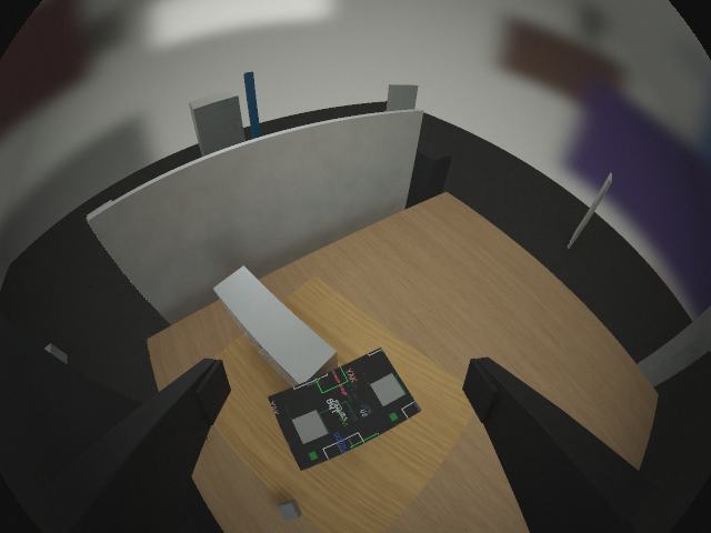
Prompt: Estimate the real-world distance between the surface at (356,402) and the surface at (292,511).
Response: Roughly 25 centimeters.

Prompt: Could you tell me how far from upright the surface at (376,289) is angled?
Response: Roughly 90 degrees.

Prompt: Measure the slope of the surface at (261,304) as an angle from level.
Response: Roughly 0 degrees.

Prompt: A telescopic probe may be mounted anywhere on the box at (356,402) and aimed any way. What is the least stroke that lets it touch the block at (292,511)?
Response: Roughly 8 centimeters.

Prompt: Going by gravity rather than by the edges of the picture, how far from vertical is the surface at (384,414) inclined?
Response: Roughly 90 degrees.

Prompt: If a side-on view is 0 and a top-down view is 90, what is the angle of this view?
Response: Roughly 50 degrees.

